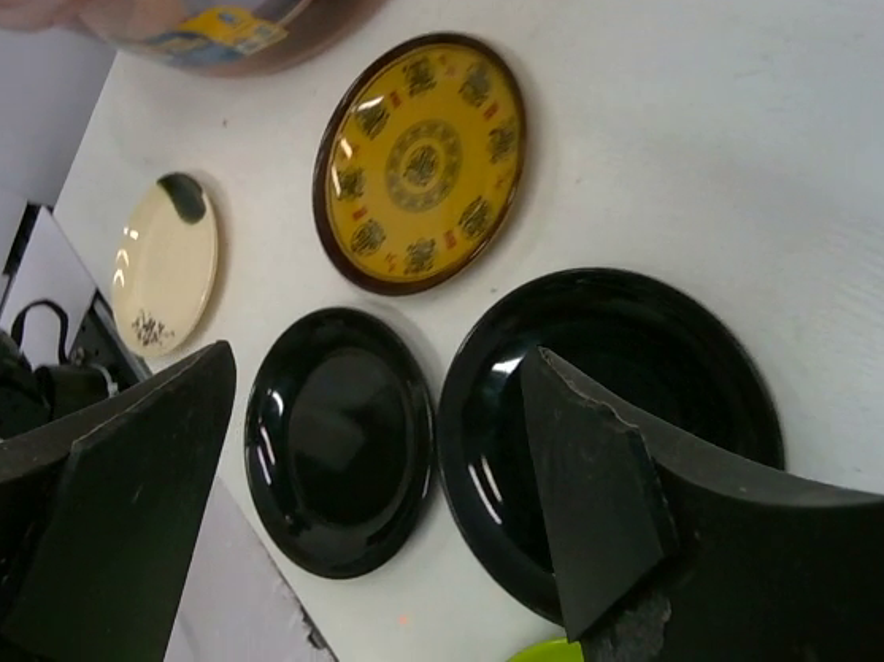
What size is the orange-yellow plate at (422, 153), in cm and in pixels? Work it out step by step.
Physical size ~ 15.0 cm
Edges: (365, 288), (475, 40)
Size in pixels = sqrt((475 - 365)**2 + (288 - 40)**2) = 271 px
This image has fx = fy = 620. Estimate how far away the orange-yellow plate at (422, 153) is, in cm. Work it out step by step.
Depth = focal length * physical size / size in pixels = 620 * 15.0 / 271 = 34.3 cm
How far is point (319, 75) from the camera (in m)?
0.438
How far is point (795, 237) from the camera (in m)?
0.239
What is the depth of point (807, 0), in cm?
24.9
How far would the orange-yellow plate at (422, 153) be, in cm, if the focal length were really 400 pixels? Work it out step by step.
Depth = focal length * physical size / size in pixels = 400 * 15.0 / 271 = 22.1 cm
